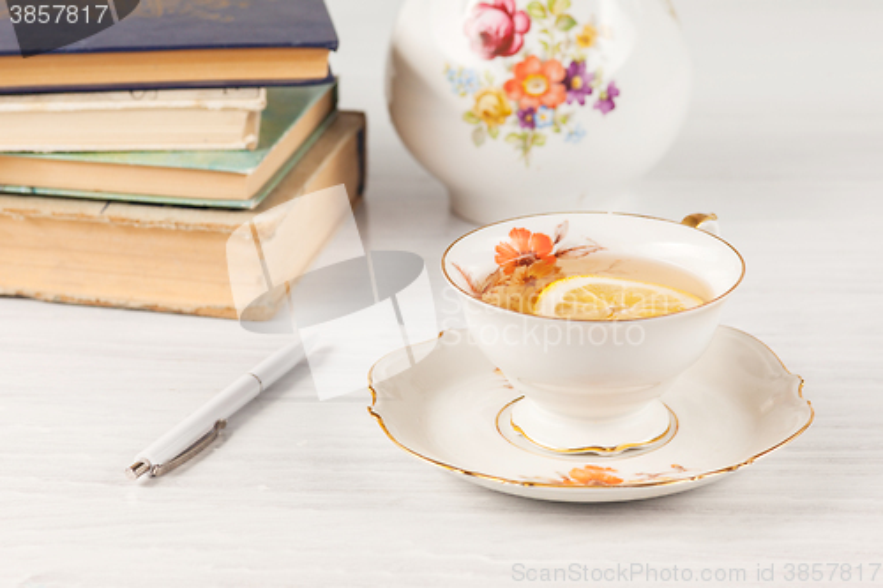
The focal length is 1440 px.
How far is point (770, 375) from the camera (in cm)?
47.6
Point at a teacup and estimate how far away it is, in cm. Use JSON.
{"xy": [594, 354], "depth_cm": 42.7}
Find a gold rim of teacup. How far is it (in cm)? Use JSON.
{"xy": [686, 221], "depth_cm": 48.5}
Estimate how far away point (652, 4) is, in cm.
62.4
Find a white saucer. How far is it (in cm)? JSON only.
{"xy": [505, 461], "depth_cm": 44.6}
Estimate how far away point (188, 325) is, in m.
0.575
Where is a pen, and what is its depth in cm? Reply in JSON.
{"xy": [212, 415], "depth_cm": 48.3}
